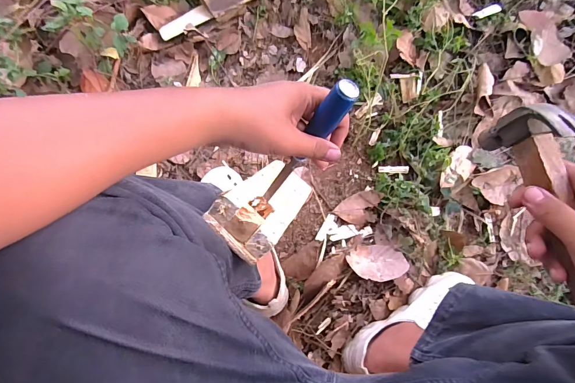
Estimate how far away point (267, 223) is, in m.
0.518
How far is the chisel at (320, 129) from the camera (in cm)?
39.6
